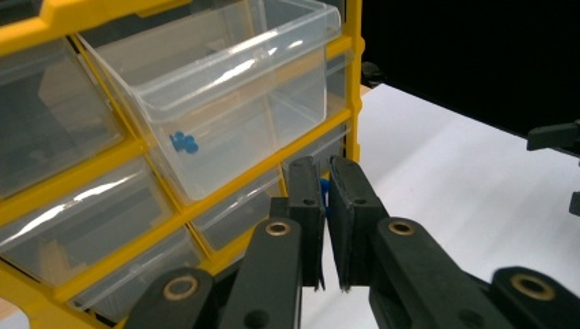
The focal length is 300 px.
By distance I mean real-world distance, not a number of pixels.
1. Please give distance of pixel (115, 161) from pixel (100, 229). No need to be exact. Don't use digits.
sixty-nine millimetres
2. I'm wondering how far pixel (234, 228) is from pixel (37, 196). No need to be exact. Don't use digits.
two hundred two millimetres
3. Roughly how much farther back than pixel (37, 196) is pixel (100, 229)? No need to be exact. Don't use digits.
forty-eight millimetres
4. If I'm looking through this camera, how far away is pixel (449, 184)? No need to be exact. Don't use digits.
four hundred twenty-eight millimetres
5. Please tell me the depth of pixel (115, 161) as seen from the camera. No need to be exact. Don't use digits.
two hundred twenty-three millimetres
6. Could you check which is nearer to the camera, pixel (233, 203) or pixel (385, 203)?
pixel (233, 203)
